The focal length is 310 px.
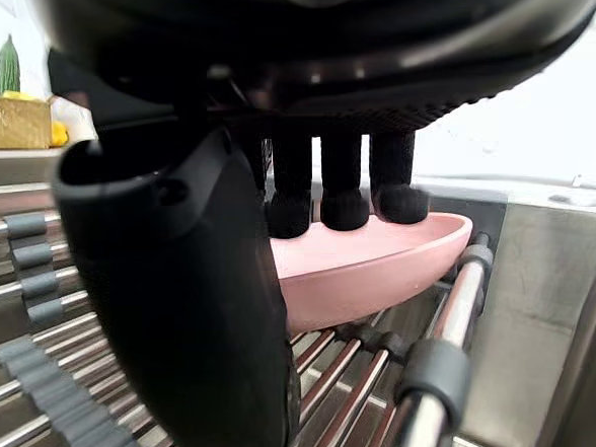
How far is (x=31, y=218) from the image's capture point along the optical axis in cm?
21.1

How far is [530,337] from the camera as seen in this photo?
200 millimetres

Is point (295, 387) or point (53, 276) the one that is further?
point (53, 276)

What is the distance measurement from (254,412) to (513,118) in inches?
15.30

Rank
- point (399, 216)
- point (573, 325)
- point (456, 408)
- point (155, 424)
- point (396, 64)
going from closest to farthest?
point (396, 64)
point (456, 408)
point (399, 216)
point (155, 424)
point (573, 325)

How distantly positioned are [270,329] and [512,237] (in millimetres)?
204

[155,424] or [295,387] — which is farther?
[155,424]

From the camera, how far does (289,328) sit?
0.087 meters

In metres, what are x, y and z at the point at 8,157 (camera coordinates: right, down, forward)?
(-0.466, -0.106, 0.507)

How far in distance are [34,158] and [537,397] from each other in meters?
0.731

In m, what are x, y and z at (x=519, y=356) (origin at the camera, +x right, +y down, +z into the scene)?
(0.154, 0.093, 0.206)

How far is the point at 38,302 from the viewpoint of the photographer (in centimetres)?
21.1

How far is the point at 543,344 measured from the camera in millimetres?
196

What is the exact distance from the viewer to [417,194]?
12.0 centimetres

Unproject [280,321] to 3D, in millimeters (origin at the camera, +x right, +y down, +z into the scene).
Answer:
(-4, 23, 73)

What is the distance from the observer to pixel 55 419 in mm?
152

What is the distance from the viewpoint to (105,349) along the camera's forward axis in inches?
7.96

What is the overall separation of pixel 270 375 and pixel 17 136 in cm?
91.8

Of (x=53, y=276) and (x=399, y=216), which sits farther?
(x=53, y=276)

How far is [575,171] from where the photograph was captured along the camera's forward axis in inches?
11.93

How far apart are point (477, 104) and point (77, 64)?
0.391m

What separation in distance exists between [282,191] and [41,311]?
7.89 inches

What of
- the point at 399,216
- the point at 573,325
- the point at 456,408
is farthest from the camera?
the point at 573,325
